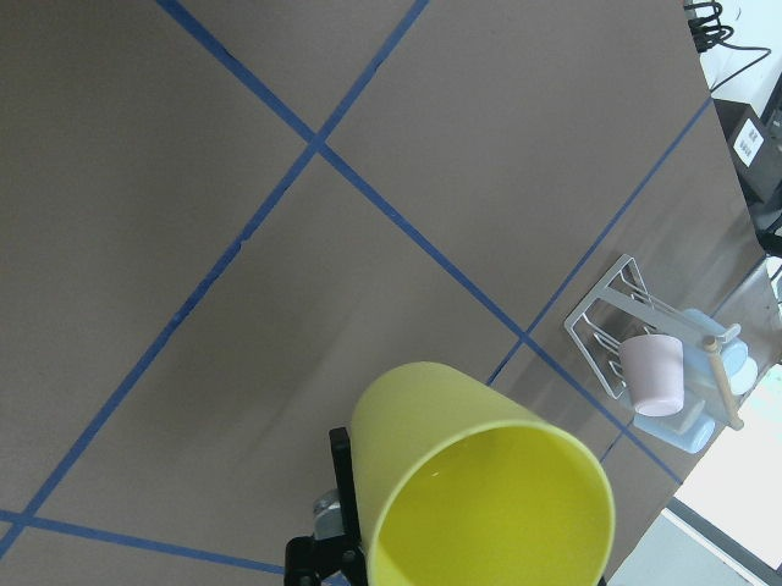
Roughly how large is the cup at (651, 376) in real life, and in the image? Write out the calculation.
Real size: about 9.7 cm
Edge pixels: (651, 335), (651, 415)
Apparent size = 415 - 335 = 80 px
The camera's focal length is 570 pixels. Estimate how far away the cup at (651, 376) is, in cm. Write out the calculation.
Depth = focal length * real size / apparent size = 570 * 9.7 / 80 = 69.1 cm
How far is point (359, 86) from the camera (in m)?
0.473
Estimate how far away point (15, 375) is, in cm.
41.9
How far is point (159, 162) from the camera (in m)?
0.414
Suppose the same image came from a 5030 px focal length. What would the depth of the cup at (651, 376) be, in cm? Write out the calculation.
Depth = focal length * real size / apparent size = 5030 * 9.7 / 80 = 609.9 cm
